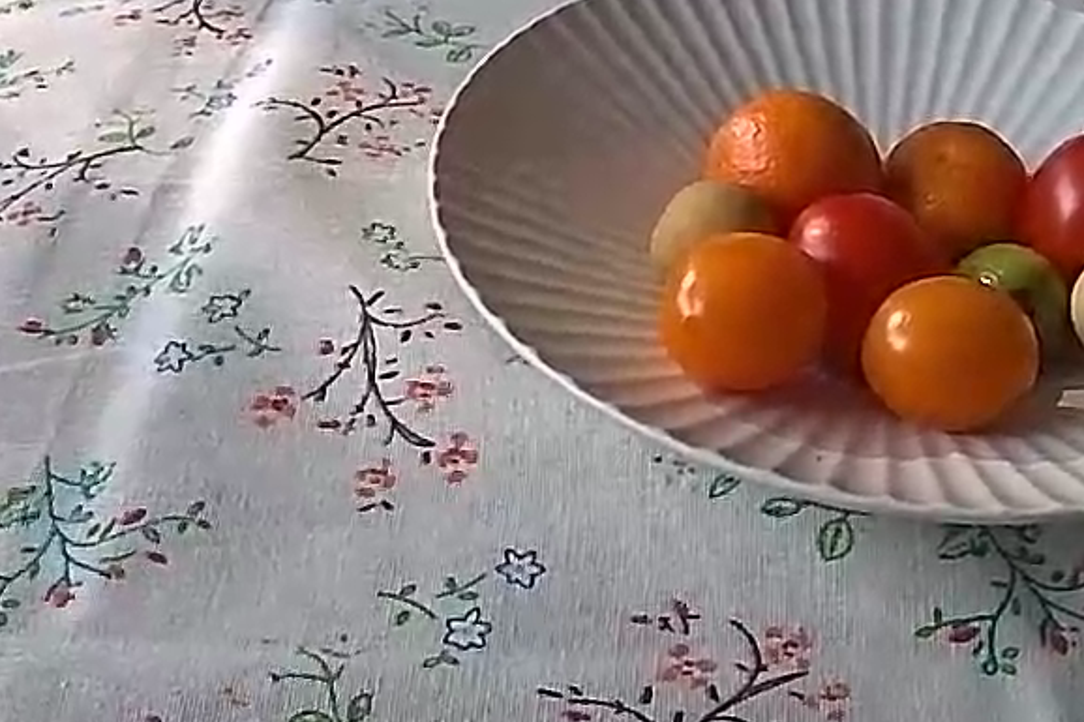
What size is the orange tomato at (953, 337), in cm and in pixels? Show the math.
Actual size ≈ 2.8 cm
Endpoints: (936, 425), (966, 278)
Size in pixels = sqrt((966 - 936)^2 + (425 - 278)^2) = 150 px
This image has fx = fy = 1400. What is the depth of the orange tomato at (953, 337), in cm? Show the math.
Distance = focal length * actual size / size in pixels = 1400 * 2.8 / 150 = 26.1 cm
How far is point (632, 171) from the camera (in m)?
0.32
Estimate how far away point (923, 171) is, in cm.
29.9
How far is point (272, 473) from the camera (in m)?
0.29
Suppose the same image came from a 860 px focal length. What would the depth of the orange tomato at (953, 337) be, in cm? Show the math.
Distance = focal length * actual size / size in pixels = 860 * 2.8 / 150 = 16.1 cm
